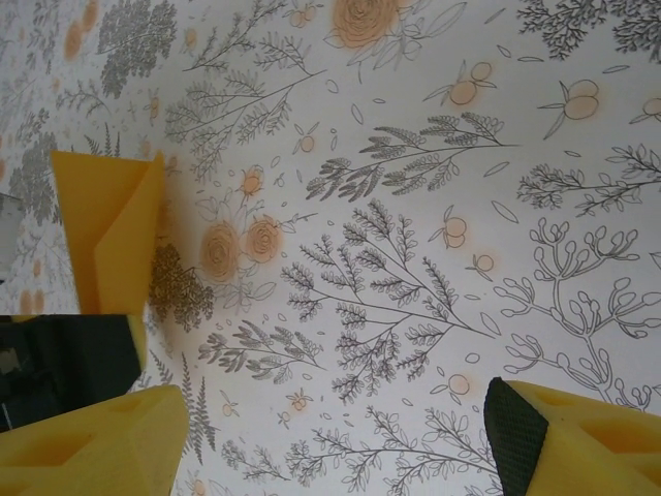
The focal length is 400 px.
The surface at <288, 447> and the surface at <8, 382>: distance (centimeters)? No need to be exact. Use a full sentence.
The distance separating the surface at <288, 447> and the surface at <8, 382> is roughly 14 centimetres.
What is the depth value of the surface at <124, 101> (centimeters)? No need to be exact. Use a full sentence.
The surface at <124, 101> sits 35 centimetres from the camera.
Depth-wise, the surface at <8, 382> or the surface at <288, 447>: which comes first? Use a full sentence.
In this photo, of the surface at <8, 382> and the surface at <288, 447>, the one closer to the camera is the surface at <8, 382>.
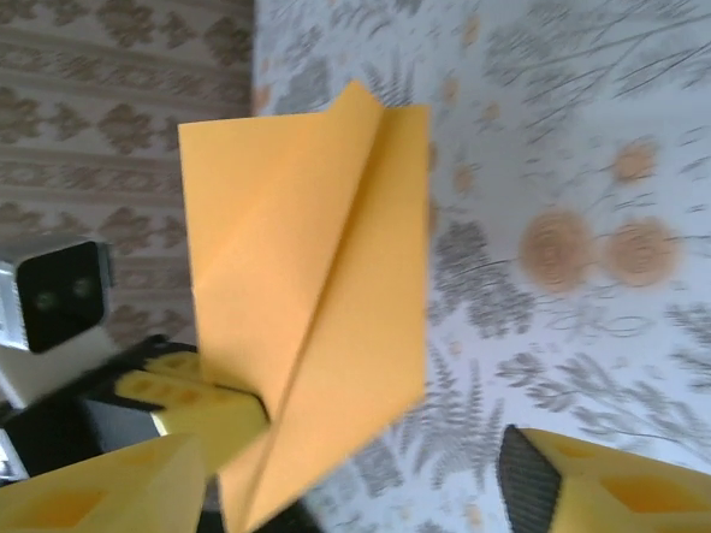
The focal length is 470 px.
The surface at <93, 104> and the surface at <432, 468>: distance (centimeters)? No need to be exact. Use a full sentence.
The distance separating the surface at <93, 104> and the surface at <432, 468> is roughly 62 centimetres.
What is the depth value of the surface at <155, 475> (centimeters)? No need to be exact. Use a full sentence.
The surface at <155, 475> sits 7 centimetres from the camera.
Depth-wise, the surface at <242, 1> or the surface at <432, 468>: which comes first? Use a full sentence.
In this photo, of the surface at <242, 1> and the surface at <432, 468>, the one closer to the camera is the surface at <432, 468>.
